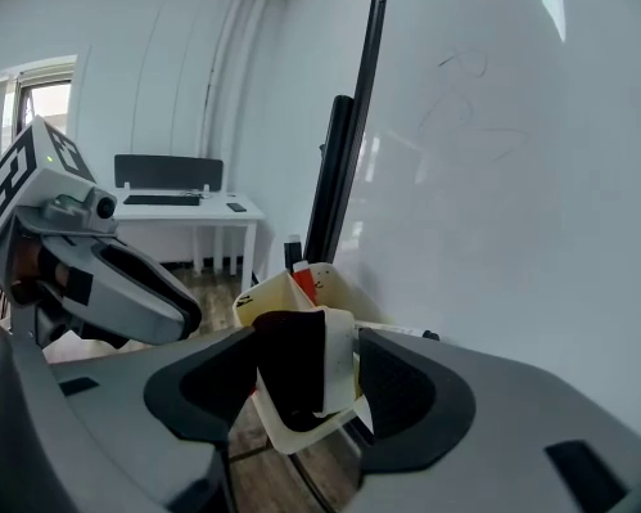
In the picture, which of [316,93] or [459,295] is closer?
[459,295]

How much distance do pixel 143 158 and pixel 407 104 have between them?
162.4 centimetres

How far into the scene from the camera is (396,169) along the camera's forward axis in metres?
0.129

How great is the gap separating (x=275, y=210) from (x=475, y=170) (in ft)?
3.750

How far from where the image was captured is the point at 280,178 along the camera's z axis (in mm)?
1052

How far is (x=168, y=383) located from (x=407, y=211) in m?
0.151

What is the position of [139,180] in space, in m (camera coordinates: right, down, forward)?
(-1.266, -0.496, 0.968)

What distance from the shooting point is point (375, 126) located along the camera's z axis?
13.7cm

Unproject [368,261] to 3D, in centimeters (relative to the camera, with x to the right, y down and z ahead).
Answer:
(4.0, 0.5, 16.4)

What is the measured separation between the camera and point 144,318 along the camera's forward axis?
0.267ft

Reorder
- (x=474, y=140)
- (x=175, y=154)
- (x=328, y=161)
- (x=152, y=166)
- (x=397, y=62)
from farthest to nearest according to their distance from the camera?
1. (x=175, y=154)
2. (x=152, y=166)
3. (x=328, y=161)
4. (x=397, y=62)
5. (x=474, y=140)

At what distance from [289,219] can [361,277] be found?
88.8 cm

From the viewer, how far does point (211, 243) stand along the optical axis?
1.548m

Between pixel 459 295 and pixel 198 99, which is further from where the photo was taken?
pixel 198 99

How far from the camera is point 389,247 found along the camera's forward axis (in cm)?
14.4

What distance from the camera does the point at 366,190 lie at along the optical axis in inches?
6.12

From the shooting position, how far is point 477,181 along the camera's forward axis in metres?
0.087

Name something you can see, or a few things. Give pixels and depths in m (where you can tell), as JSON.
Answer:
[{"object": "box", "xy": [284, 433]}, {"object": "whiteboard", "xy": [519, 160]}, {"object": "eraser", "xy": [298, 363], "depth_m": 0.097}, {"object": "red pen", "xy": [303, 280], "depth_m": 0.165}]
